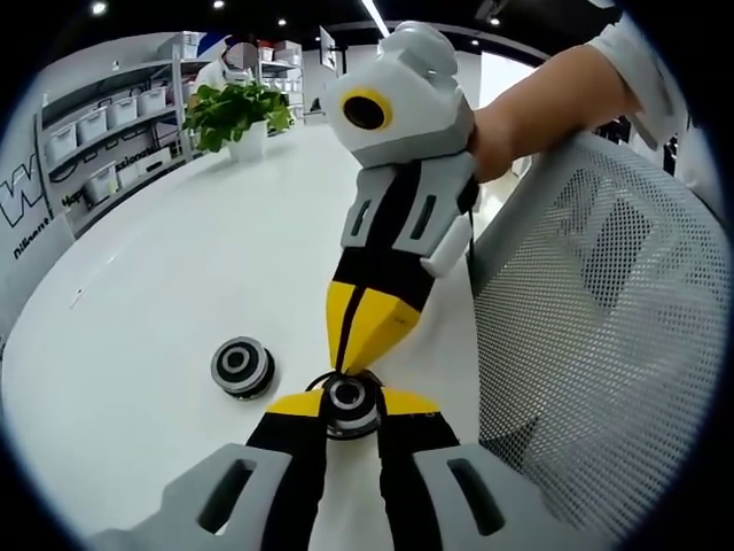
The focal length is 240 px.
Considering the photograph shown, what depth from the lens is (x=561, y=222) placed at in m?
0.155

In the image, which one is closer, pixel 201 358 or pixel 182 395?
pixel 182 395

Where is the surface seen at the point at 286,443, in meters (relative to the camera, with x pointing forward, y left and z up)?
(0.062, 0.024, -0.052)

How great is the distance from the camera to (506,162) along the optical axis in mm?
145

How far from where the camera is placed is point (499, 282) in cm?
21.7

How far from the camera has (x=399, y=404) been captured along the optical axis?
8.9cm

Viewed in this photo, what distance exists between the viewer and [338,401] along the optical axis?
0.396 feet

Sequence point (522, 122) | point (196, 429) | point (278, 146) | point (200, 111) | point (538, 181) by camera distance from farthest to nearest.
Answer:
point (278, 146) > point (200, 111) > point (538, 181) > point (522, 122) > point (196, 429)

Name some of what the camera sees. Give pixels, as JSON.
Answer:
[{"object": "rubber ring", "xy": [318, 380]}]

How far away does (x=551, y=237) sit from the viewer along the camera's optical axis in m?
0.165

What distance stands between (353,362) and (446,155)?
120 millimetres

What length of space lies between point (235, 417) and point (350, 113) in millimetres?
194

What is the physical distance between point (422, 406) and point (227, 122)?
811 mm

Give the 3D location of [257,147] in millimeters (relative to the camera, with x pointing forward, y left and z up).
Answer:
(659, 339, 431)

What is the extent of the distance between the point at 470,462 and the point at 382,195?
0.139 metres

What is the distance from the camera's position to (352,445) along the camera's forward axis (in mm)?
117

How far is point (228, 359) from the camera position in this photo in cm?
13.7

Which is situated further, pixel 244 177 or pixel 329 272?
pixel 244 177
